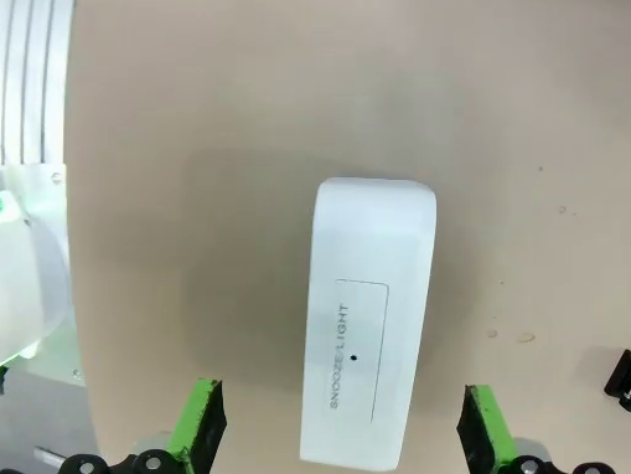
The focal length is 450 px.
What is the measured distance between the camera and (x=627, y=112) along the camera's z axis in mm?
190

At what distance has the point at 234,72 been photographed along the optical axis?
229 mm

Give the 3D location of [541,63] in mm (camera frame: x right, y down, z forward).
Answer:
(112, -87, 195)

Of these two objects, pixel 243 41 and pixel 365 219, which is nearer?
pixel 365 219

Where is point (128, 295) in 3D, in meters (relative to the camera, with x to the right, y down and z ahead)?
(-0.119, 0.037, 0.269)

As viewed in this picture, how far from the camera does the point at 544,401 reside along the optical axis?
23.1cm

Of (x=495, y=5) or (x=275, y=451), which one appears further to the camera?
(x=275, y=451)

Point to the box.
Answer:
(367, 336)

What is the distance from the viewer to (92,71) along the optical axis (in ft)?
0.788

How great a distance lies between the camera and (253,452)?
27.7cm

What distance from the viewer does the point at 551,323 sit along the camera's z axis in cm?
22.1

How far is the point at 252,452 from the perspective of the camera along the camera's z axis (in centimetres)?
27.8

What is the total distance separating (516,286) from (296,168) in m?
0.131

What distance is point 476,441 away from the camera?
4.36 inches

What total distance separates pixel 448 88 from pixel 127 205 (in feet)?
0.630

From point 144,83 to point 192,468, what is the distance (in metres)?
0.215
